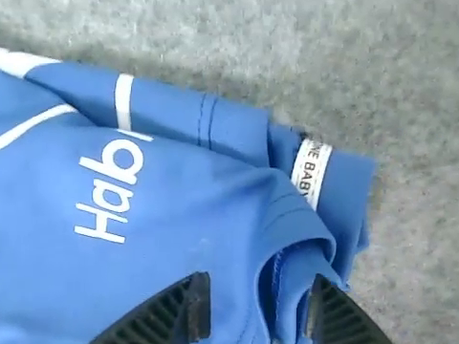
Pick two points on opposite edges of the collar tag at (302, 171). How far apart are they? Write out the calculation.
True span: about 1.2 cm
Opposite edges: (292, 169), (323, 177)
Span in pixels = sqrt((323 - 292)^2 + (177 - 169)^2) = 32 px
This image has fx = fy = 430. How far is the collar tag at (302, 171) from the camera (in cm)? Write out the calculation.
Distance from the camera = focal length * true span / span in pixels = 430 * 1.2 / 32 = 16.1 cm
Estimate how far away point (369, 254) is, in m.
0.19
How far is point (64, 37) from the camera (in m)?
0.16
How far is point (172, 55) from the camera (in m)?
0.17
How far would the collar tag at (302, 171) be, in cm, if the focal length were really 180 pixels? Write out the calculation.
Distance from the camera = focal length * true span / span in pixels = 180 * 1.2 / 32 = 6.8 cm
